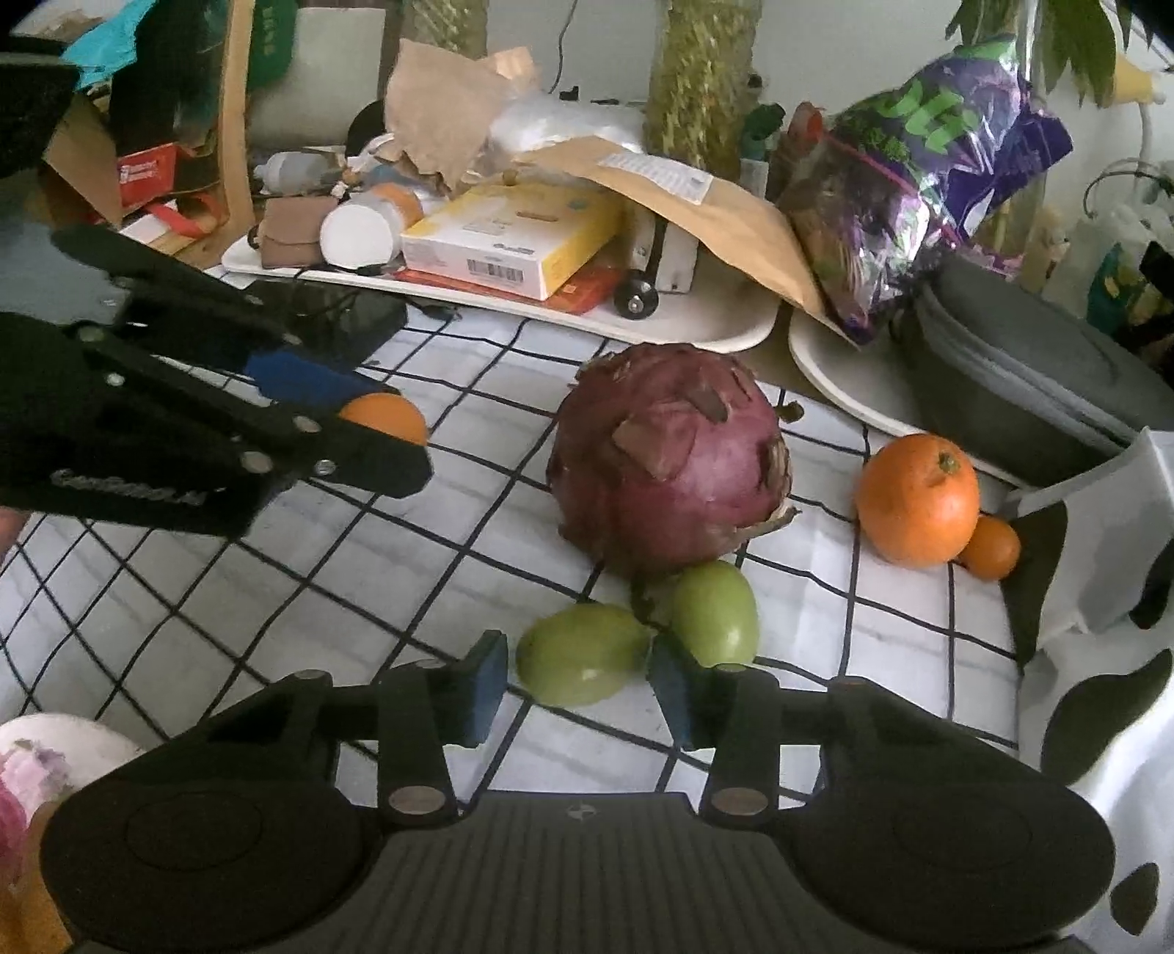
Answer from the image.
Putting the small round orange citrus fruit near [385, 412] into the spot the large round dark-red dragon fruit near [670, 465] currently occupies means moving it which way in the image, left or right? Right
Tap the small round orange citrus fruit near [385, 412] on its side nearest the large round dark-red dragon fruit near [670, 465]. Does it scoot right or left as the camera sees it? Left
